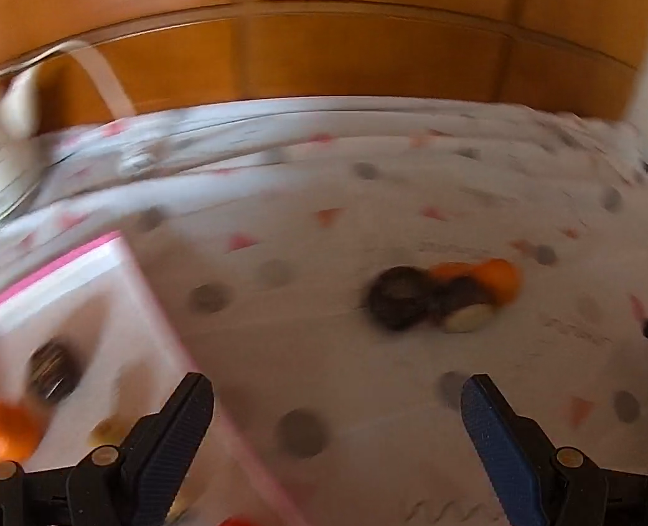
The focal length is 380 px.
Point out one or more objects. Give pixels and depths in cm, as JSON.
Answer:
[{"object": "orange", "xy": [498, 278], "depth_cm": 26.3}, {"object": "dark fruit", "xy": [398, 296], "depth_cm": 25.6}, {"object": "pink-rimmed tray", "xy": [137, 348], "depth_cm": 23.4}]

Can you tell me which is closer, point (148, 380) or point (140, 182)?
point (148, 380)

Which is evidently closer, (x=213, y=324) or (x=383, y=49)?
(x=213, y=324)

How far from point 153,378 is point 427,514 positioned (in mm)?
184

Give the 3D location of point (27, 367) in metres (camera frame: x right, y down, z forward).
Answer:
(-0.222, 0.076, 0.213)

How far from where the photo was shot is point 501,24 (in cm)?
44.1

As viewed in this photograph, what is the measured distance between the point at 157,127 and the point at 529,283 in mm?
457

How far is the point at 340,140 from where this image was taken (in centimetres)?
39.3

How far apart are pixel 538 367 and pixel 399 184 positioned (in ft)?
0.752

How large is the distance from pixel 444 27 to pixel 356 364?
46.5cm

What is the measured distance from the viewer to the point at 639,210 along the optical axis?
0.356 metres

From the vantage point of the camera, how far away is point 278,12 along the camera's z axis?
0.398 metres

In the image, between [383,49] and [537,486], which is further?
[383,49]

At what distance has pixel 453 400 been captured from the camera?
0.734 ft

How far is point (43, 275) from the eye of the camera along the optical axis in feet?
0.807

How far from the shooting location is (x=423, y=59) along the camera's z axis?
472 mm

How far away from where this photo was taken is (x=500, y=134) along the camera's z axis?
49.2cm

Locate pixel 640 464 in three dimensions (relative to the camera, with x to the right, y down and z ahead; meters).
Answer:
(0.227, 0.144, 0.175)
